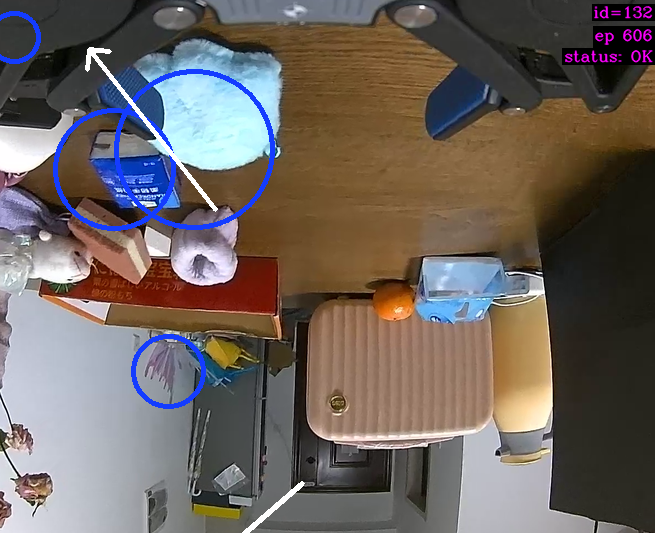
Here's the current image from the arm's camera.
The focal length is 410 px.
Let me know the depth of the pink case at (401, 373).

around 24.6 inches

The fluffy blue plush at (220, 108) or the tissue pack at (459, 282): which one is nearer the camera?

the fluffy blue plush

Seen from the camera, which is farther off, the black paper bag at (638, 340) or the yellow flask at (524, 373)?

the yellow flask

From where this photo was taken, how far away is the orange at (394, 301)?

around 22.9 inches

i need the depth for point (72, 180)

around 12.1 inches

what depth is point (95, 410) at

around 58.7 inches

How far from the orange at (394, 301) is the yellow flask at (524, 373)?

around 11.1 inches

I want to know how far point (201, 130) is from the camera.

around 7.8 inches

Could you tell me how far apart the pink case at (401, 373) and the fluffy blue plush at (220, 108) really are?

around 20.9 inches

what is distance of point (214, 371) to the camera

around 105.4 inches

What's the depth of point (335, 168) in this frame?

around 12.0 inches

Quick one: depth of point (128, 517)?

around 66.1 inches

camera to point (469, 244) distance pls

around 17.9 inches

